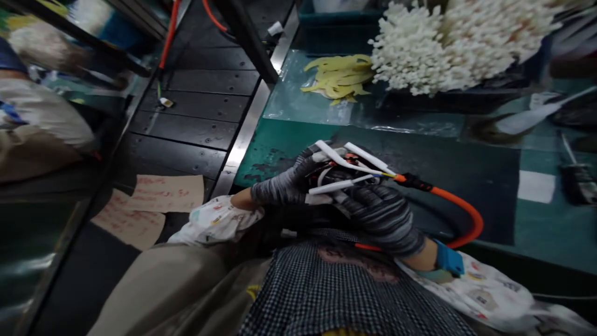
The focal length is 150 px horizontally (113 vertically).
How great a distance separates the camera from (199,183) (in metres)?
0.377

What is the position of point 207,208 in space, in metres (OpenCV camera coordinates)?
(-0.153, 0.092, 0.252)

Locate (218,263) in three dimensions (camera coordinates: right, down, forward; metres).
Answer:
(-0.117, 0.189, 0.219)

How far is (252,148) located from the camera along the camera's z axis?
0.354 metres

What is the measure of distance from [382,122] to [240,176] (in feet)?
1.145

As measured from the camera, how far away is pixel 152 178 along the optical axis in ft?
1.399

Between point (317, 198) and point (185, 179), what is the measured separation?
14.81 inches

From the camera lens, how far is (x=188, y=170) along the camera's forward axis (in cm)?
39.8

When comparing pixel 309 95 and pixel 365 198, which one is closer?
pixel 365 198

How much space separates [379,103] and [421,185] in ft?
0.788

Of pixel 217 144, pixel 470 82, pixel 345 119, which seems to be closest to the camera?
pixel 470 82

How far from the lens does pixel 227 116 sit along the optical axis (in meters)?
0.388

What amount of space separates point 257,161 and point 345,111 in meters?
0.247

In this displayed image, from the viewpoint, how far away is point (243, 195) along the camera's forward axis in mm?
236

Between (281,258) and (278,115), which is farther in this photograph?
(278,115)

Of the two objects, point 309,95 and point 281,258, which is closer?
point 281,258

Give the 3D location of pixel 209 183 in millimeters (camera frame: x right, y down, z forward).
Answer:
(-219, 49, 371)

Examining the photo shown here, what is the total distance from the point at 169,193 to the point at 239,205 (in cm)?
30.6

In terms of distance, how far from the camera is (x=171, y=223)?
0.400m

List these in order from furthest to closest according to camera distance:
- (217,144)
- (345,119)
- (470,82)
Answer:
(217,144)
(345,119)
(470,82)

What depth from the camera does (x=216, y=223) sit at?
230 mm

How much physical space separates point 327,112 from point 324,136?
7.2 cm

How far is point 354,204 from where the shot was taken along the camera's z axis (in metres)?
0.192
